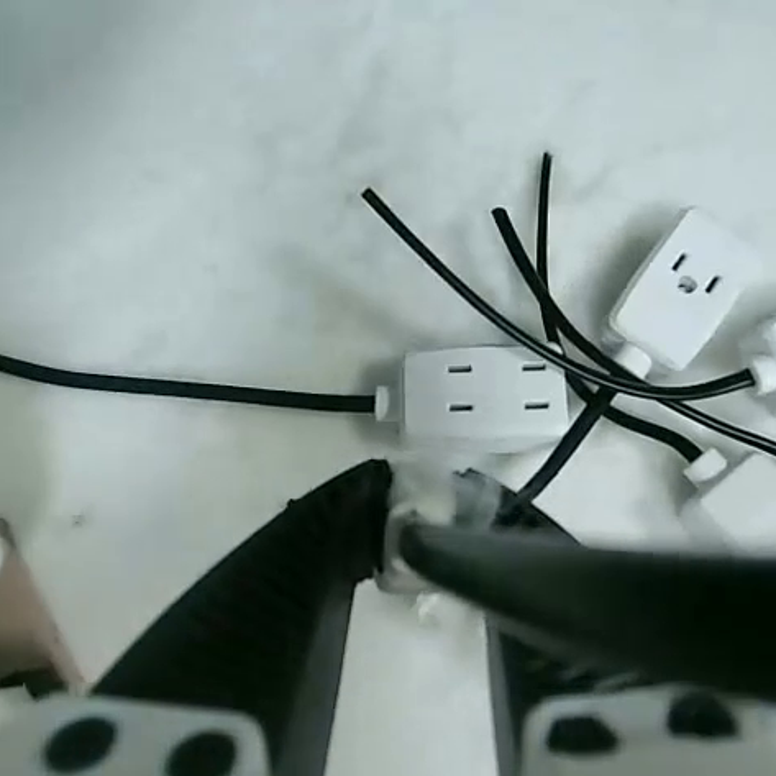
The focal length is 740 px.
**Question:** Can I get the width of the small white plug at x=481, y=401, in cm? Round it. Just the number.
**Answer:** 3

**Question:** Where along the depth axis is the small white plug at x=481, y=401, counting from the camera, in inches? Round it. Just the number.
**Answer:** 8

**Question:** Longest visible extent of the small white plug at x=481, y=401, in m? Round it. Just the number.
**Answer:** 0.05

